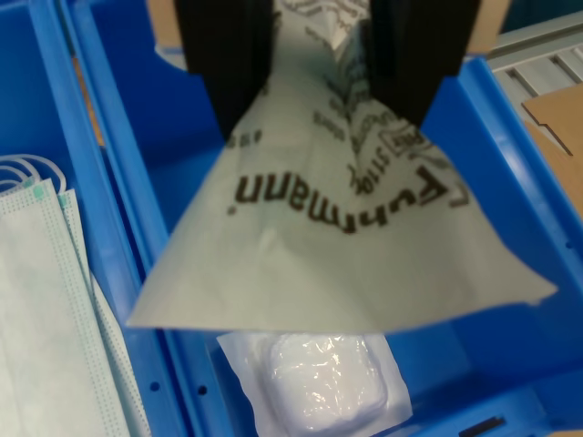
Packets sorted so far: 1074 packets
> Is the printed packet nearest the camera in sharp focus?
No, the packet nearest the camera looks somewhat blurred.
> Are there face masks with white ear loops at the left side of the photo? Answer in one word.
Yes
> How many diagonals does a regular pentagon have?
A regular pentagon has five diagonals.
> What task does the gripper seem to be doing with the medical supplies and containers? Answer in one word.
Sorting
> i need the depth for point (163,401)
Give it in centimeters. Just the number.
17.4
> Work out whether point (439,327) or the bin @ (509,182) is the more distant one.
point (439,327)
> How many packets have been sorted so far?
So far, 1074 packets have been sorted.
